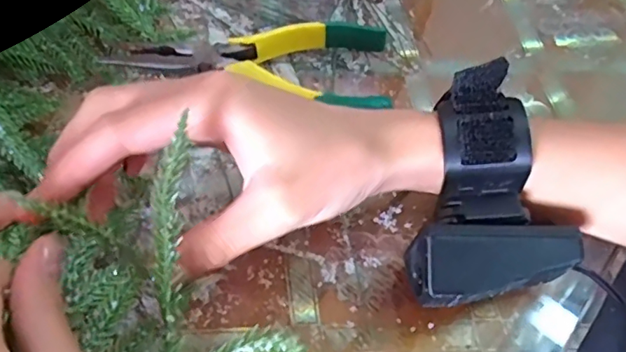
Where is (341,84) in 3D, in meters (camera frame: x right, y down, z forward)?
(0.017, -0.054, 0.312)

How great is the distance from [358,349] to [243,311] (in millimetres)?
53

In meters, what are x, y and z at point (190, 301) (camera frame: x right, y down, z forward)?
(-0.054, 0.055, 0.234)

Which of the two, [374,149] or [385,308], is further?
[385,308]

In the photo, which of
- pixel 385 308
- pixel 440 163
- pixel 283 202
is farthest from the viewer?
pixel 385 308

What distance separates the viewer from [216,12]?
0.337m

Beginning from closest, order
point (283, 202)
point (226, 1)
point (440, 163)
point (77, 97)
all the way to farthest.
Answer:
point (283, 202)
point (440, 163)
point (77, 97)
point (226, 1)

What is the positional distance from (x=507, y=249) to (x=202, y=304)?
13.3 cm

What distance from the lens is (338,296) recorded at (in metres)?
0.248

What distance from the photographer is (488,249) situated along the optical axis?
220 millimetres

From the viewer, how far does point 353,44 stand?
1.041 feet

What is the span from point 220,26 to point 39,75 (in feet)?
0.354

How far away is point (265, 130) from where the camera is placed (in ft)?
0.611

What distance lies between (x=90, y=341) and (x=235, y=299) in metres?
0.061

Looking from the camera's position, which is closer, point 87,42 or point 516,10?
point 87,42

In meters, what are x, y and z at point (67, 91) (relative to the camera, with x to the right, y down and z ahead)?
(-0.138, -0.047, 0.297)

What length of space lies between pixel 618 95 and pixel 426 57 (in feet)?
0.381

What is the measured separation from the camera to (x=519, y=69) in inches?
12.82

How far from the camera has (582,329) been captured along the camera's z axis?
0.255 m

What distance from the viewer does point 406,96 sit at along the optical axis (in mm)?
311

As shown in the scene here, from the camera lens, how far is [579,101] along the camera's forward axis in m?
0.314

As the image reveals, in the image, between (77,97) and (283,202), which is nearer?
(283,202)

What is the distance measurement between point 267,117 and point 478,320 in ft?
0.454
